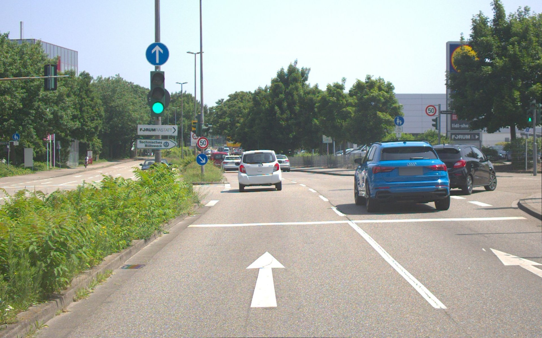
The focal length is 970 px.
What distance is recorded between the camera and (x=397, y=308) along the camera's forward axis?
30.1ft

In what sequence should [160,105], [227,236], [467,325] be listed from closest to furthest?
[467,325] → [227,236] → [160,105]

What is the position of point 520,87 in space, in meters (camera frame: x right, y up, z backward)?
(12.24, 3.77, -47.00)

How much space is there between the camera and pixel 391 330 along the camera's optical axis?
8027 mm

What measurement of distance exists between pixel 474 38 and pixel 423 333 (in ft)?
145

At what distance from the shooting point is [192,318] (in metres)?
8.73

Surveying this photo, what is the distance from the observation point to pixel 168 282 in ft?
36.4

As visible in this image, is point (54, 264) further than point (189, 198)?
No

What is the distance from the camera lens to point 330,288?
10.4m

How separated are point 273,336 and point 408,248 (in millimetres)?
6715

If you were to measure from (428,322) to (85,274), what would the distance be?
4.14 m

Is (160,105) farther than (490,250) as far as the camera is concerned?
Yes

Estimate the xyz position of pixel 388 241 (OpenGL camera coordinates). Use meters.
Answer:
(1.88, -1.20, -15.25)

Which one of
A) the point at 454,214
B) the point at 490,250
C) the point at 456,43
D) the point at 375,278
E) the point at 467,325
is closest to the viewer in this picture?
the point at 467,325

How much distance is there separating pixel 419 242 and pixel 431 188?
6.00 metres

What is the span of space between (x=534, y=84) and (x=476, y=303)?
131ft

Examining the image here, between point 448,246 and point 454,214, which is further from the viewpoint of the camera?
point 454,214

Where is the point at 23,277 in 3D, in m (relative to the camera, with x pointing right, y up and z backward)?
(-2.16, -0.98, -8.53)

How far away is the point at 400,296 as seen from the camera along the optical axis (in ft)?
32.0

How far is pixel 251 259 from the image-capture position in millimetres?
13284

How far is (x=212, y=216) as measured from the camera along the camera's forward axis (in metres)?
21.9

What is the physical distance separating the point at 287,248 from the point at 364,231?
2726 mm

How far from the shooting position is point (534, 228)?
56.2ft
